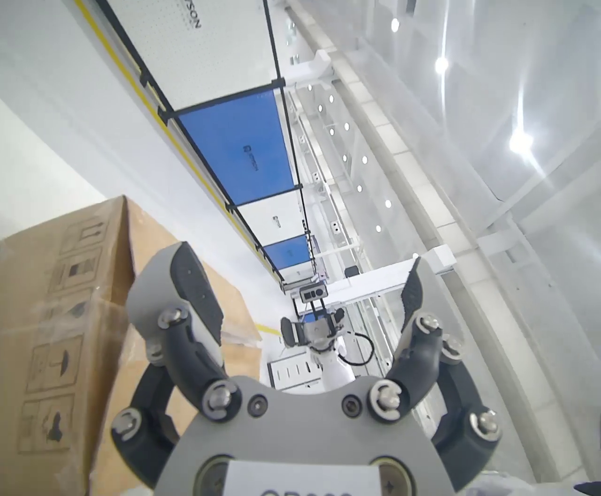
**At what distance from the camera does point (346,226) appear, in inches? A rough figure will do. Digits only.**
272

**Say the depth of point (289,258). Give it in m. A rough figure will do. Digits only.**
4.61

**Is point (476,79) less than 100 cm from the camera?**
nope

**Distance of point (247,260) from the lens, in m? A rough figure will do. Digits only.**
3.38

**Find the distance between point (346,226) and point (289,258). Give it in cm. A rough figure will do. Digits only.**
293

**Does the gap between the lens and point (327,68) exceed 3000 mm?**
yep

